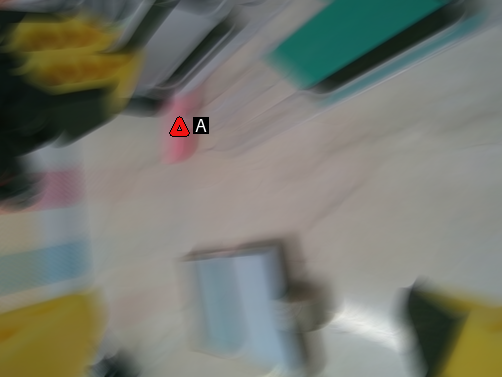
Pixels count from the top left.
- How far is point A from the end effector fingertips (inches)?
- 9.7 inches.
